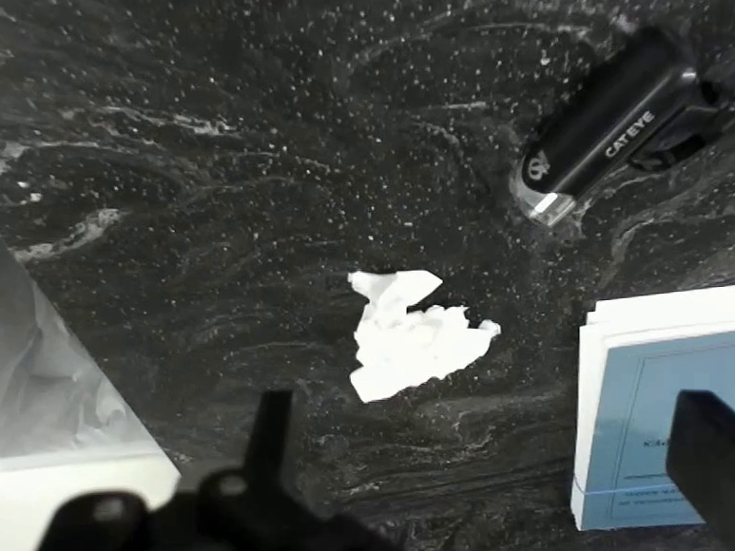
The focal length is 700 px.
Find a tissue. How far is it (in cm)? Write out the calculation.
Pixel: (417, 346)
Opposite edges: (355, 337), (496, 334)
Span in the image = sqrt((496 - 355)^2 + (337 - 334)^2) = 141 px
Physical span: about 8.1 cm
Depth = focal length * physical span / span in the image = 700 * 8.1 / 141 = 40.2 cm
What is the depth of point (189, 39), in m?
0.27
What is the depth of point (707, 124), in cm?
28.4
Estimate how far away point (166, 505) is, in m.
0.12
